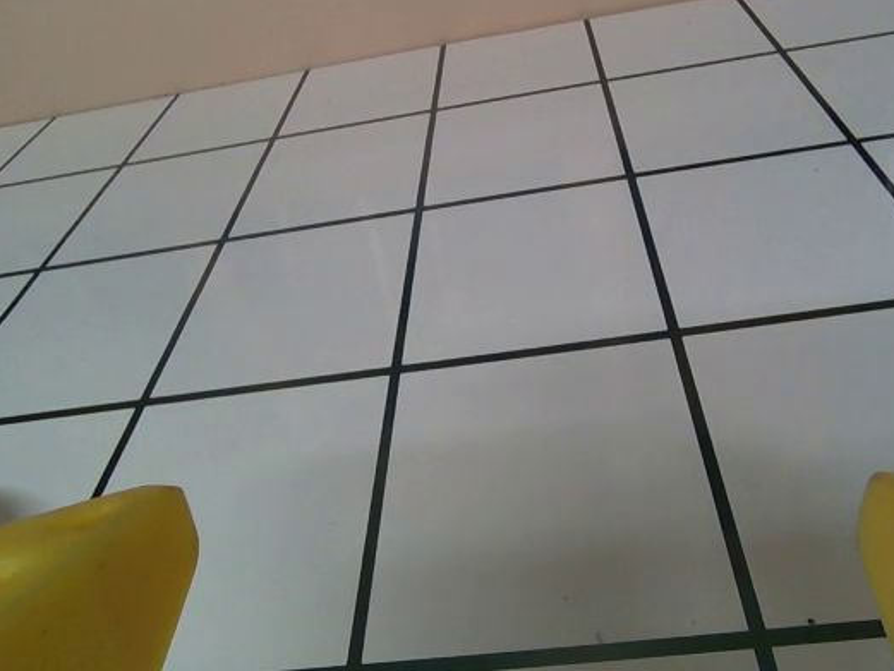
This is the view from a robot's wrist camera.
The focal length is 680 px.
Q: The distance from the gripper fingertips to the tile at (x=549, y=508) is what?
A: around 10.7 centimeters
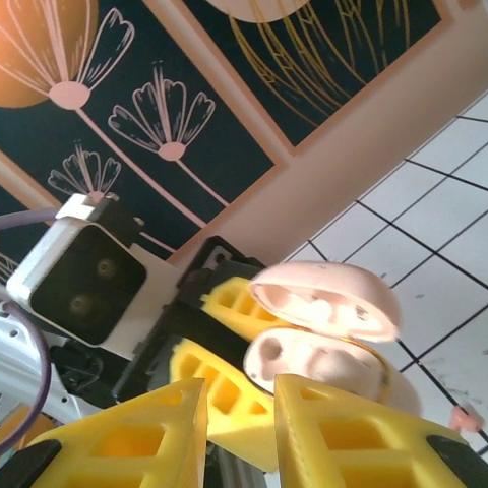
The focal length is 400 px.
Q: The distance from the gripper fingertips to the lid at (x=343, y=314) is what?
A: around 4.3 centimeters
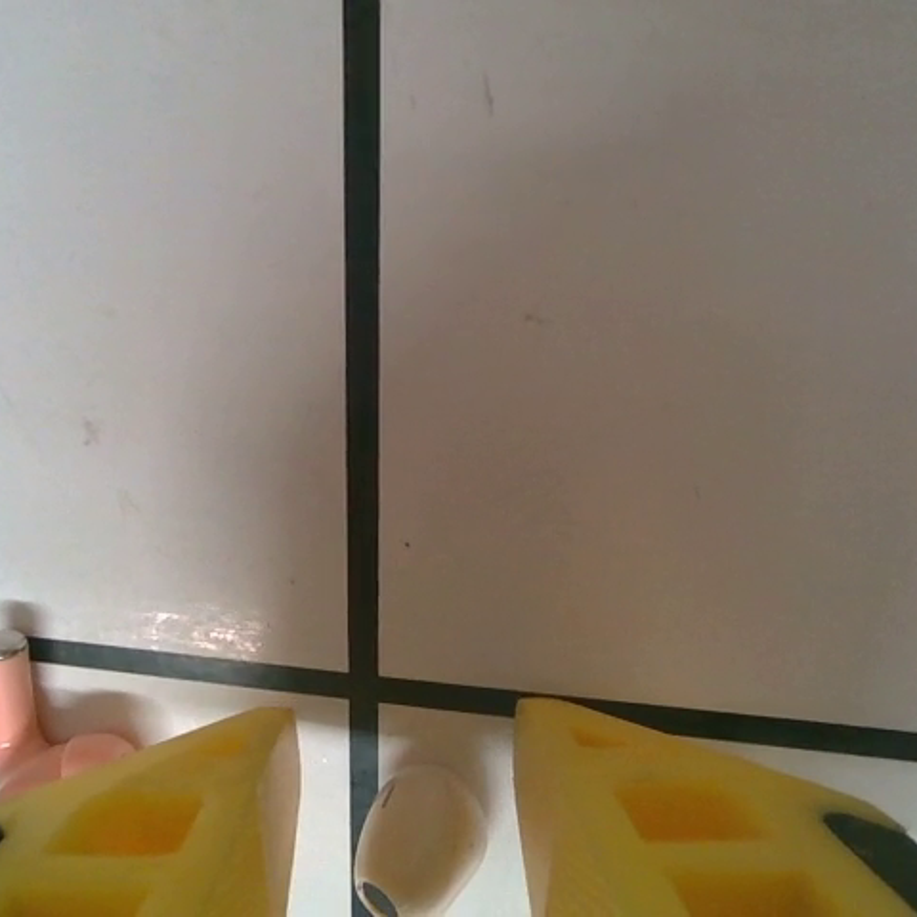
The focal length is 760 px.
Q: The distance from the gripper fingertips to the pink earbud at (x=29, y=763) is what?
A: around 5.3 centimeters
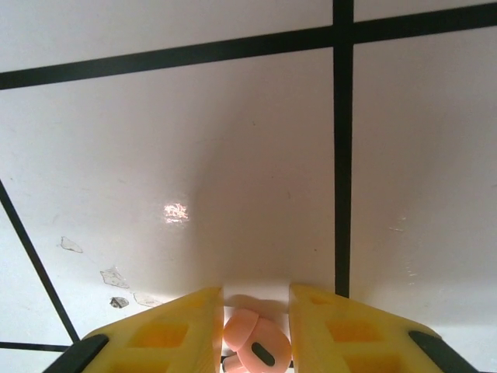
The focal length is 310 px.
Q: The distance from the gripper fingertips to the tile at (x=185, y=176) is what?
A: around 4.4 centimeters
